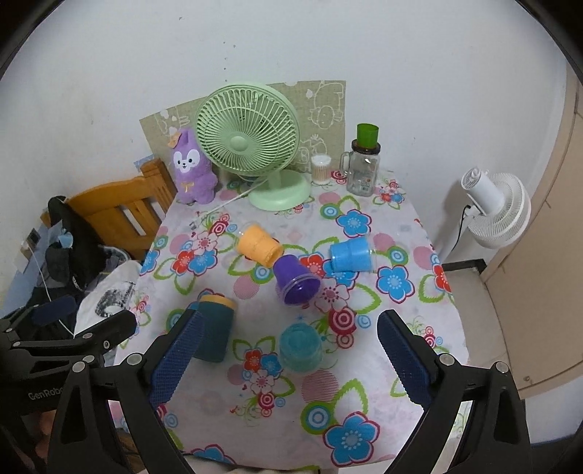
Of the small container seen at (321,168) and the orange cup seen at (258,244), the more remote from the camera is the small container.
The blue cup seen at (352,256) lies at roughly 38.7 centimetres from the camera.
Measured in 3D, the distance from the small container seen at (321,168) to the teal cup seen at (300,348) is 46.3 centimetres.
